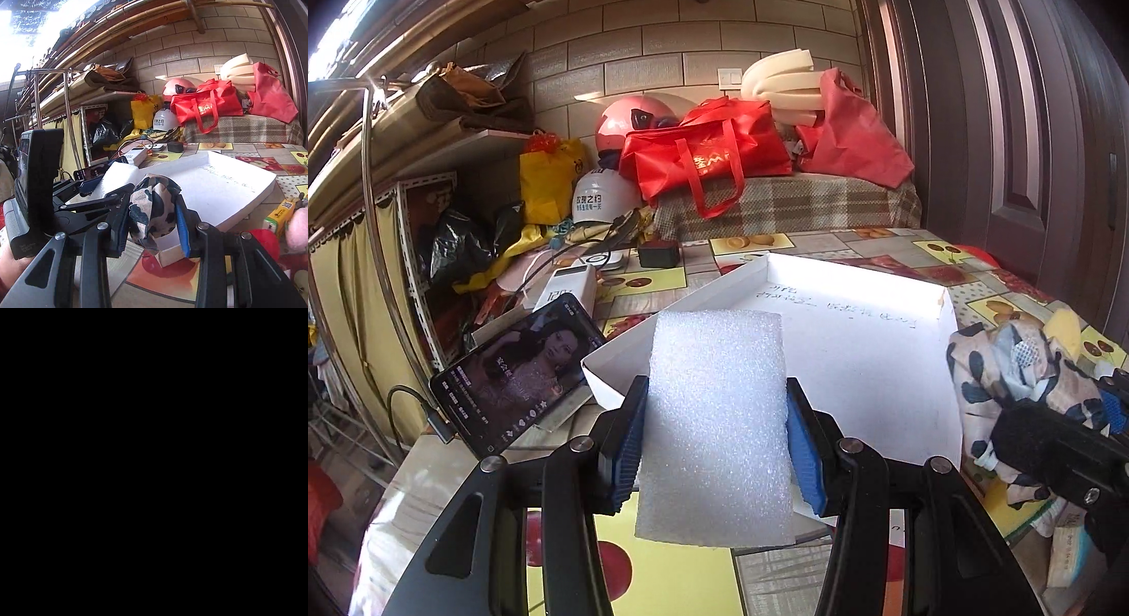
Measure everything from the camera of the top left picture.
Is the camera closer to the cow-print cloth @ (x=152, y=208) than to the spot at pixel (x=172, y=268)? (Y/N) Y
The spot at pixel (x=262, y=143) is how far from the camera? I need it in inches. 21 inches
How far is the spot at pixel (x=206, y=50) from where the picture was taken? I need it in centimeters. 87 centimeters
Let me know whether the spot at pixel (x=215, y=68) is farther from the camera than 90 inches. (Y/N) N
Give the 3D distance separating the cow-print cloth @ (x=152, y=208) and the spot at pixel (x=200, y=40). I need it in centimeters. 127 centimeters
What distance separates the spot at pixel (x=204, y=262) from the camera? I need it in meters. 0.05 meters
